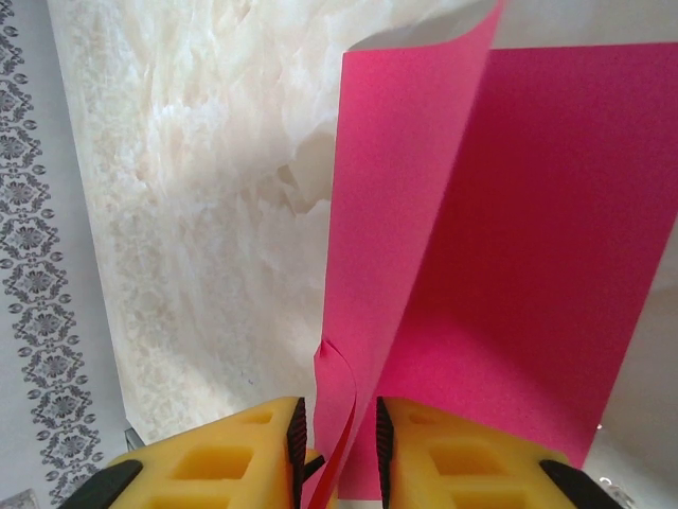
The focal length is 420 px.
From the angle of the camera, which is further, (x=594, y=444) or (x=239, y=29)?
(x=239, y=29)

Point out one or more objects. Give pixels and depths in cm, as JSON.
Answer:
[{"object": "paper", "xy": [530, 265], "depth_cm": 8.8}]

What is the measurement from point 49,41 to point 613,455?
73.4 cm

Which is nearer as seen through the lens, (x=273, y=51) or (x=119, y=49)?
(x=273, y=51)

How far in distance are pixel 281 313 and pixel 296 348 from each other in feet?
0.056

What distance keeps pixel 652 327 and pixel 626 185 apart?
0.028 meters

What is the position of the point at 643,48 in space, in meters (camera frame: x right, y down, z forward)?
(0.052, -0.036, 0.071)

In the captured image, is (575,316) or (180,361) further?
(180,361)

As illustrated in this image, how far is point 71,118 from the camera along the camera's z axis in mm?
528

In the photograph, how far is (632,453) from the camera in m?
0.085

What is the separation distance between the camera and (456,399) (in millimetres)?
110

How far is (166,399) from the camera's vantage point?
0.385 metres

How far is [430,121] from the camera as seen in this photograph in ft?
0.330

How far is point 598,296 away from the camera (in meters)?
0.081

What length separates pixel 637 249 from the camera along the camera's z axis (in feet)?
0.247

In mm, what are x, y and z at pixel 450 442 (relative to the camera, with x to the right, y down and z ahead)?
(19, 31, 70)

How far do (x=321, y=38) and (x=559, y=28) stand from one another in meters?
0.078

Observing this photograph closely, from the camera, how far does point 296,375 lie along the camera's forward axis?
0.188 metres
